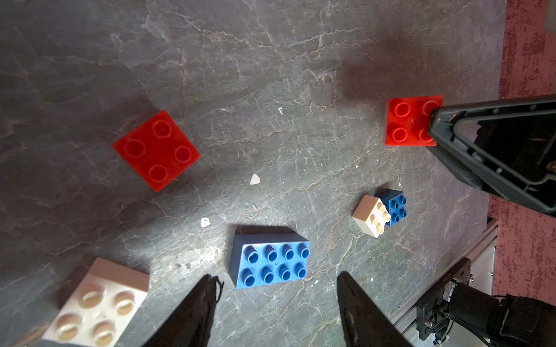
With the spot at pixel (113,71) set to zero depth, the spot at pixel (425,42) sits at 6.2 in.
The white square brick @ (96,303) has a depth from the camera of 3.9 in.
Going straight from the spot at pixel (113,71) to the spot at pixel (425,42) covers 14.1 in.
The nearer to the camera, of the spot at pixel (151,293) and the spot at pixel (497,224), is the spot at pixel (151,293).
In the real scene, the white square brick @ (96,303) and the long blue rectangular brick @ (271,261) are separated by 4.0 in, point to point.
